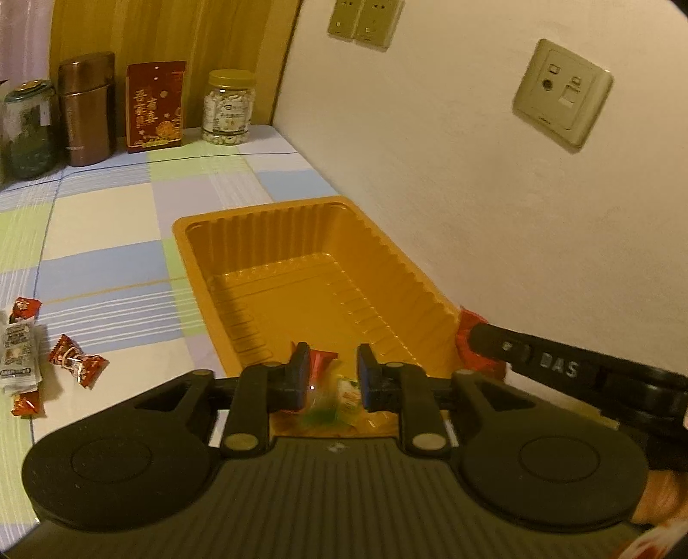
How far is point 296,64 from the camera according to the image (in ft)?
1.842

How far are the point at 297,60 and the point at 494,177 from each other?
49.1 cm

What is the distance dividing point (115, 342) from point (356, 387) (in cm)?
22.4

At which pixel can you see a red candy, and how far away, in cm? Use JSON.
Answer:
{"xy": [320, 359], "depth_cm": 25.6}

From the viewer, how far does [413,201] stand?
403mm

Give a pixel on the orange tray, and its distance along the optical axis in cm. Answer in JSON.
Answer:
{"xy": [267, 224], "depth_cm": 33.8}

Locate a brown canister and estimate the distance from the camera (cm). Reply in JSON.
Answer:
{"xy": [86, 108], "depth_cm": 35.7}

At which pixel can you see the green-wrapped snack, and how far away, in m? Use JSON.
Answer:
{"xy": [331, 406], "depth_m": 0.247}

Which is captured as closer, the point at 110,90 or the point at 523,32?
the point at 523,32

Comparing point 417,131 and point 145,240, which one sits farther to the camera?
point 417,131

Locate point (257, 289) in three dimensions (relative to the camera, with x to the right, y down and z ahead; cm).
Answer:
(-8.1, 1.8, 33.3)

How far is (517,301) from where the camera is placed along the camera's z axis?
303mm

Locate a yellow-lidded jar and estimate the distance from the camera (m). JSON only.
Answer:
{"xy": [228, 108], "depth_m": 0.509}

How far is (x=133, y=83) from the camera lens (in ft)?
1.255

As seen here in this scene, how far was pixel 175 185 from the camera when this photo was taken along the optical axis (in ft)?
1.418

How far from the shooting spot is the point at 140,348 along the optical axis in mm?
246

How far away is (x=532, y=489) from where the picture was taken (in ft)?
0.130

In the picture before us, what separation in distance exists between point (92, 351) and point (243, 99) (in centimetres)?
48.9

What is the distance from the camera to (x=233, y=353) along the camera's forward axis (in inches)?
8.00

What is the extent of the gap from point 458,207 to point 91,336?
0.412 meters

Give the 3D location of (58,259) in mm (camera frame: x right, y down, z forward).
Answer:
(-330, -15, 278)

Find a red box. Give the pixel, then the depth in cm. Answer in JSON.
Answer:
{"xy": [156, 105], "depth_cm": 43.7}
